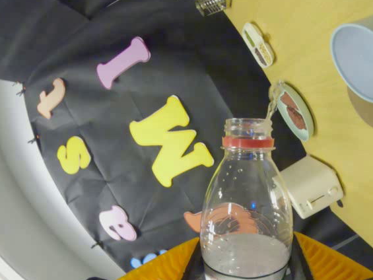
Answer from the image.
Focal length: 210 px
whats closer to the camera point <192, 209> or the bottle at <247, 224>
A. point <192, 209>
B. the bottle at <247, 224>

B. the bottle at <247, 224>

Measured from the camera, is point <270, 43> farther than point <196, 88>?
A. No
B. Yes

A. No

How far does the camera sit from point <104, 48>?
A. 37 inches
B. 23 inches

A. 37 inches

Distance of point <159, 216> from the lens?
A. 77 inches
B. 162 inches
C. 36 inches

C. 36 inches

